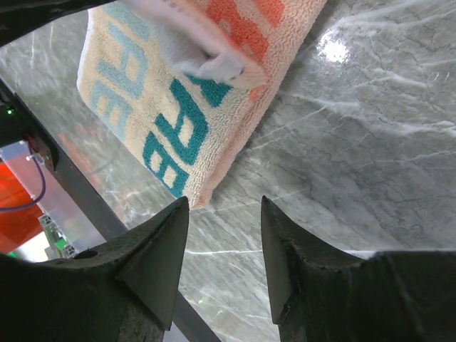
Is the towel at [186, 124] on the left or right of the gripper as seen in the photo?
Left
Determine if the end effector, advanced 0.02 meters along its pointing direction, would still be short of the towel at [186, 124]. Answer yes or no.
Yes
